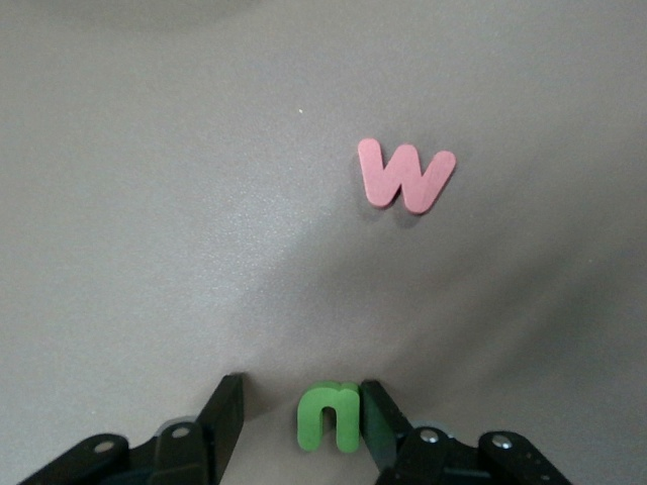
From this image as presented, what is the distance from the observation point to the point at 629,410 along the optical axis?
0.14m

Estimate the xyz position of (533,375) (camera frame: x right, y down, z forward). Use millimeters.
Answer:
(78, 48, 146)

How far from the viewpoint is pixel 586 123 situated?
0.14m

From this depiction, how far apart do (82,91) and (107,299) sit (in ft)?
0.28

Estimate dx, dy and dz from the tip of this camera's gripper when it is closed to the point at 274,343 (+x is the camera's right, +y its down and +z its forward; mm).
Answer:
(-10, -25, -10)

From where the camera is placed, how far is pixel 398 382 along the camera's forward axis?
150 mm

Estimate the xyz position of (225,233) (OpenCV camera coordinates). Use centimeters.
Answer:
(-4.0, -0.5, 15.5)

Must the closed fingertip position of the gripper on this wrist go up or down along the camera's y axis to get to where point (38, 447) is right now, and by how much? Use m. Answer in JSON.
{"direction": "down", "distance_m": 0.021}

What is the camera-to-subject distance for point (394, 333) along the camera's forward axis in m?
0.15

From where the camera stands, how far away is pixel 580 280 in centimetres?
14.5

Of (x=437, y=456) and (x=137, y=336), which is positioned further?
(x=137, y=336)

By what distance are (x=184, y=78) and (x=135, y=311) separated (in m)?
0.10

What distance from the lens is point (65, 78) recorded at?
0.16 meters

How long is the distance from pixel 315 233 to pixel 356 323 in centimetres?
3.8

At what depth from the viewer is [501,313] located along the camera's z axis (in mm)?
147

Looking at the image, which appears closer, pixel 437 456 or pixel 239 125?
pixel 437 456

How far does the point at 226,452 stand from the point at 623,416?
0.14m

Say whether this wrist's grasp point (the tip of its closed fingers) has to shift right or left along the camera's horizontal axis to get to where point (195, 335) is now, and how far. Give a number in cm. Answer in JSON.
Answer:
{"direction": "left", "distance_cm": 4.2}

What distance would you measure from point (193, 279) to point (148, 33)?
0.10 m

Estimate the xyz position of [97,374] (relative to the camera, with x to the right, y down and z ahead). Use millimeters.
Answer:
(-94, 52, 160)

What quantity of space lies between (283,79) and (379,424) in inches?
5.13

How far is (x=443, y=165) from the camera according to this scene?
14.2 centimetres

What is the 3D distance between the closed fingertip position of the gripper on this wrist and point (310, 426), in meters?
0.02

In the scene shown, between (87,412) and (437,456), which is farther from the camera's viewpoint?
(87,412)

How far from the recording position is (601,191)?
0.14 metres
